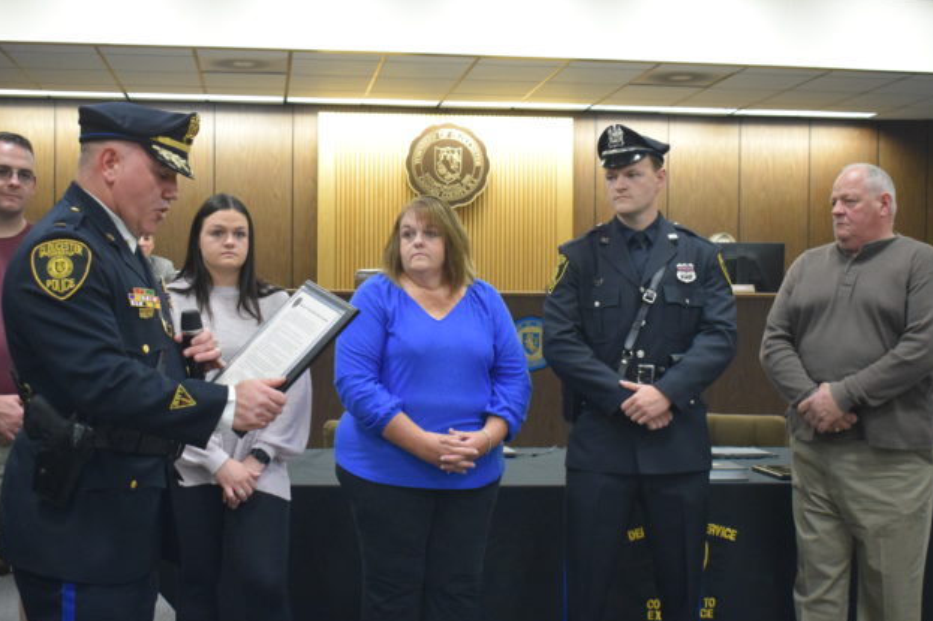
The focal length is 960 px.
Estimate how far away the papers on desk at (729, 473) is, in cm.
333.6
